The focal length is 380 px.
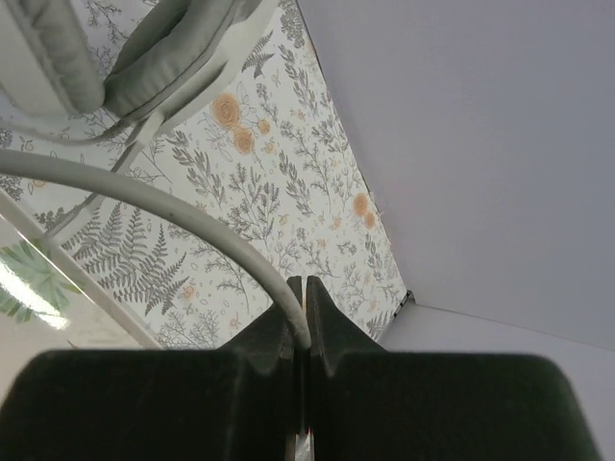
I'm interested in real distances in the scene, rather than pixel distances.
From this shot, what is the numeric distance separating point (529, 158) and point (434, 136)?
0.417 feet

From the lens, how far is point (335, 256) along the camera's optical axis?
61.2 centimetres

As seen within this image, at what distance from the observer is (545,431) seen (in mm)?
29

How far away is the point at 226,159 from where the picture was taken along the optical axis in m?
0.447

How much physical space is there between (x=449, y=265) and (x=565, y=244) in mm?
199

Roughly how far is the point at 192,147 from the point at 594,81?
17.11 inches

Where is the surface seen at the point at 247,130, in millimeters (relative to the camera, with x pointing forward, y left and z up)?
(464, 74, 129)

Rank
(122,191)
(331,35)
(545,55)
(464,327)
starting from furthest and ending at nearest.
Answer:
(464,327) → (331,35) → (545,55) → (122,191)

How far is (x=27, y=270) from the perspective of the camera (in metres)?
0.310

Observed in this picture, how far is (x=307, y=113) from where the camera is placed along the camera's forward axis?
1.759ft

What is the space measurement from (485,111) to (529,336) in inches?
16.67

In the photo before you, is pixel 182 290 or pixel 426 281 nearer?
pixel 182 290

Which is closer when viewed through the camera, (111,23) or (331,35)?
(111,23)

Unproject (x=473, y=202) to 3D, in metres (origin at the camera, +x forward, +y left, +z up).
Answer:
(0.575, -0.253, 0.050)

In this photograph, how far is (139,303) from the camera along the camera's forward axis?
387 millimetres

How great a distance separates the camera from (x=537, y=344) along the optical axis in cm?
65.2

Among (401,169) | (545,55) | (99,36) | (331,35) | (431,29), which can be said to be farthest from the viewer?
(401,169)

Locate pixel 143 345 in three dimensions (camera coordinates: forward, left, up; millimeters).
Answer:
(390, 171, -115)

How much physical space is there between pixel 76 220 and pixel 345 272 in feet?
1.339

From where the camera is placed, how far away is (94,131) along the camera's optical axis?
34.3 cm

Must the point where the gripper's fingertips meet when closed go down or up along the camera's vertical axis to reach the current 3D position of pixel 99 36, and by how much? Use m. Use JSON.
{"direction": "up", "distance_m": 0.199}

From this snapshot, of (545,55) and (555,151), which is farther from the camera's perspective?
(555,151)

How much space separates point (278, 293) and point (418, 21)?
0.481m

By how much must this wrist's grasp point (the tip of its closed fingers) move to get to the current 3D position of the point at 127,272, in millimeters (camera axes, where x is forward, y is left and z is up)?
(226, 179, -18)

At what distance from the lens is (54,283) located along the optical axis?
0.326 metres

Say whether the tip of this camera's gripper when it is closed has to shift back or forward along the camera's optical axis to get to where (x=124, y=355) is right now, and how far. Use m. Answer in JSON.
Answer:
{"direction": "back", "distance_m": 0.116}

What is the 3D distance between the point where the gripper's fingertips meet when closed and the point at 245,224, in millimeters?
336
